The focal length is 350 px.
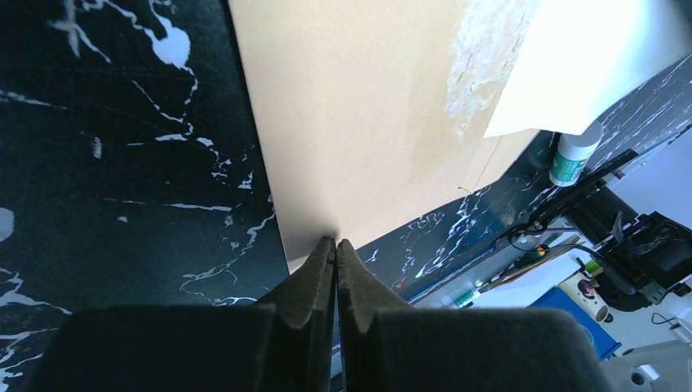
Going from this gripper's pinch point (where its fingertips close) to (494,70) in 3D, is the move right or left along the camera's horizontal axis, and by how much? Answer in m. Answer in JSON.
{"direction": "right", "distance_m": 0.053}

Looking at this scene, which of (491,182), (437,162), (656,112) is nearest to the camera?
(437,162)

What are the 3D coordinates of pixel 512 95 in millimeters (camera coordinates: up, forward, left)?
(40, 136, -67)

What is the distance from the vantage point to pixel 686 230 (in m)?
0.377

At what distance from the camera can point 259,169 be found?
0.302 feet

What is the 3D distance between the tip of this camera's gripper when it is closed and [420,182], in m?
0.046

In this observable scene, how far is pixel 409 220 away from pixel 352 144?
0.092 m

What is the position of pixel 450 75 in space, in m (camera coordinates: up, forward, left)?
(0.037, 0.104, -0.033)

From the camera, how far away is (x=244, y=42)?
63mm

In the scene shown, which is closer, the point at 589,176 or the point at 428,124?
the point at 428,124

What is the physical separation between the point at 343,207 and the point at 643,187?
30.56 inches

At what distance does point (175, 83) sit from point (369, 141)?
0.196 ft

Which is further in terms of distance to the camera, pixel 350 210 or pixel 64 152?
pixel 350 210

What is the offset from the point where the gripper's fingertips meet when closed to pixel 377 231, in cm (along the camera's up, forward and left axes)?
(0.2, 2.4, -2.1)

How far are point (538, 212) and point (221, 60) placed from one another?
44.3 cm

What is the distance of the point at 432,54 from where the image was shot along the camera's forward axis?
0.092 m

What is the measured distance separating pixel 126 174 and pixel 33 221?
19 millimetres

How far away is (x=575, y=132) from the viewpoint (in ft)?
0.685

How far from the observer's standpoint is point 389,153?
12.1 centimetres

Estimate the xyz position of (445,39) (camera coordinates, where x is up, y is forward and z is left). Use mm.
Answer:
(41, 90, -27)

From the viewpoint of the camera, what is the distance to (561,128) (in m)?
0.202

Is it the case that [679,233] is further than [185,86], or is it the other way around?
[679,233]

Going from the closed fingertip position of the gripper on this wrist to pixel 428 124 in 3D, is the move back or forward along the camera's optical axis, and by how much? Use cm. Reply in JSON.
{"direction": "back", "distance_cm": 3.0}

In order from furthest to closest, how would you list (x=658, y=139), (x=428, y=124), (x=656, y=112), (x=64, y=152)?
1. (x=658, y=139)
2. (x=656, y=112)
3. (x=428, y=124)
4. (x=64, y=152)

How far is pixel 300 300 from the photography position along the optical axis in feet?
0.266

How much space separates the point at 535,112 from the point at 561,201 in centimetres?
31.6

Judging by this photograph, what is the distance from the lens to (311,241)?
0.141 m
